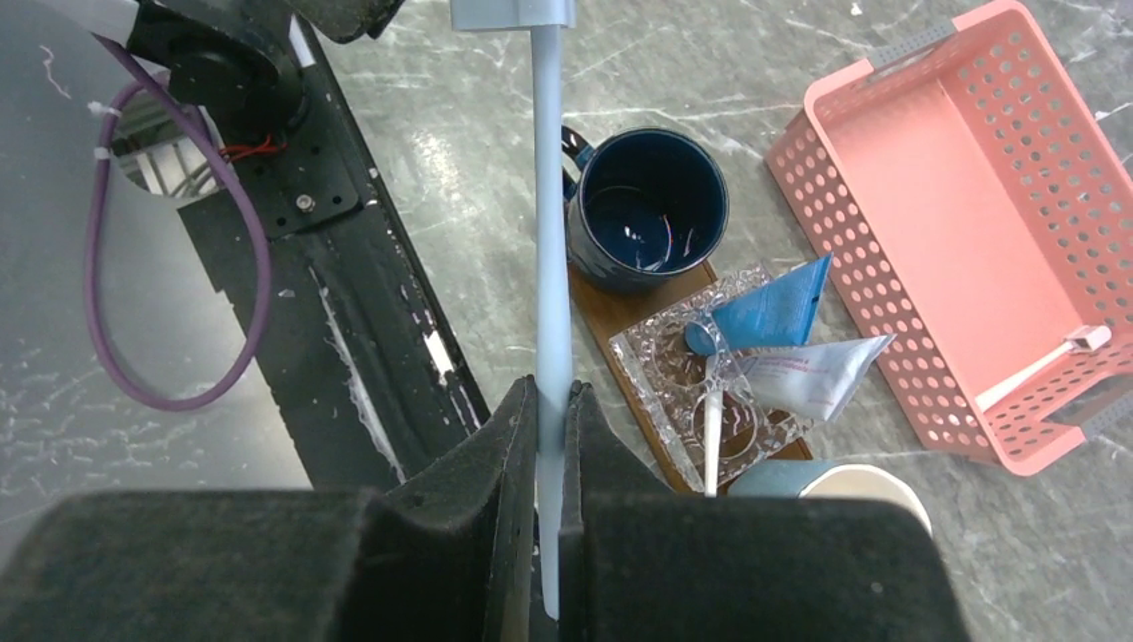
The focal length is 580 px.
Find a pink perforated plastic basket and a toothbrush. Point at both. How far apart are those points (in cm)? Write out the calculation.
Pink perforated plastic basket: at (954, 179), depth ≈ 49.4 cm
Toothbrush: at (1088, 337), depth ≈ 46.6 cm
Difference in the image plane ≈ 16.2 cm
Depth difference = 49.4 - 46.6 = 2.8 cm
Straight-line distance = √(difference in the image plane² + depth difference²) = √(16.2² + 2.8²) = 16.4 cm
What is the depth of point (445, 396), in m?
0.408
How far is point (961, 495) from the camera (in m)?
0.455
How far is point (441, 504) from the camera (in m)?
0.072
